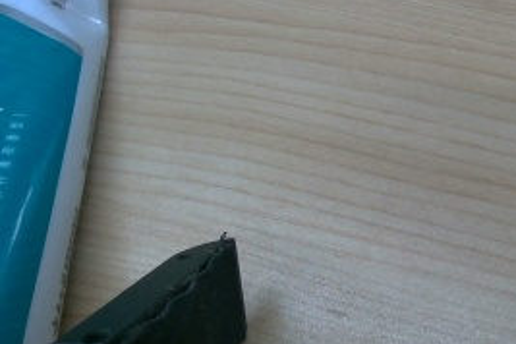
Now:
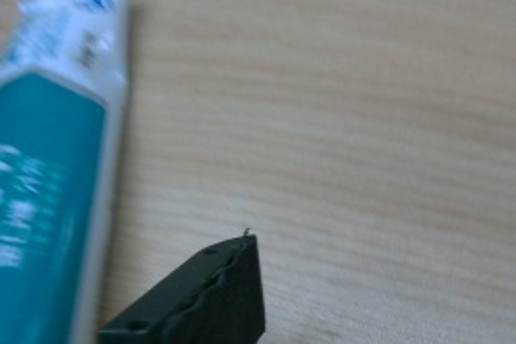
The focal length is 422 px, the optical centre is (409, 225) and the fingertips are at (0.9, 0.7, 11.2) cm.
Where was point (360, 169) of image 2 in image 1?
[370, 129]
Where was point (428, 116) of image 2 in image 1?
[446, 74]
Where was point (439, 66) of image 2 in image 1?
[459, 20]
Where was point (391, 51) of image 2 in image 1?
[405, 3]
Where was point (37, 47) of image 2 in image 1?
out of view
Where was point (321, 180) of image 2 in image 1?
[326, 141]
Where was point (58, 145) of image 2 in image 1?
[24, 94]
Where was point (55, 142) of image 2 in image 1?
[19, 90]
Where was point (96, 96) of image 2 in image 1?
[70, 41]
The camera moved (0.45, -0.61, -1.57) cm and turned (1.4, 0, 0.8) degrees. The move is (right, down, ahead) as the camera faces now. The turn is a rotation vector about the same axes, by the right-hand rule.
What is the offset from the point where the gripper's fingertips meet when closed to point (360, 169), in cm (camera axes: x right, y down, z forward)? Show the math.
Match in image 1: (370, 129)
Lens distortion: small
With the camera's turn undone = (370, 129) rotated by (-1.4, 0, -0.8) degrees = (369, 140)
Disparity in y = 140 - 169 = -29 px
Pixels from centre = 140 - 225 = -85 px
Depth = (focal length * move down - pixels from centre * move ahead) / disparity = (422 * (-0.61) - (-85) * (-1.57)) / (-29) = (-257.42 - 133.45) / (-29) = -390.87 / (-29) = 13.5 cm
Right of the camera = (x - centre x) * depth / focal length = (360 - 409) * 13.5 / 422 = -1.6 cm
Down from the camera = (y - centre y) * depth / focal length = (169 - 225) * 13.5 / 422 = -1.8 cm
From the fingertips = (right, down, depth) - fingertips = (-1.6, -1.8, 13.5) - (0.9, 0.7, 11.2) = (-2.5, -2.5, 2.3) cm
Between the fingers? no
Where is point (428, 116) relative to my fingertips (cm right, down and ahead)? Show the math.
Match in image 1: (446, 74)
Lens distortion: small
With the camera's turn undone = (446, 74) rotated by (-1.4, 0, -0.8) degrees = (444, 85)
Disparity in y = 85 - 116 = -31 px
Pixels from centre = 85 - 225 = -140 px
Depth = (focal length * move down - pixels from centre * move ahead) / disparity = (422 * (-0.61) - (-140) * (-1.57)) / (-31) = (-257.42 - 219.8) / (-31) = -477.22 / (-31) = 15.4 cm
Right of the camera = (x - centre x) * depth / focal length = (428 - 409) * 15.4 / 422 = 0.7 cm
Down from the camera = (y - centre y) * depth / focal length = (116 - 225) * 15.4 / 422 = -4.0 cm
From the fingertips = (right, down, depth) - fingertips = (0.7, -4.0, 15.4) - (0.9, 0.7, 11.2) = (-0.2, -4.7, 4.2) cm
Between the fingers? no
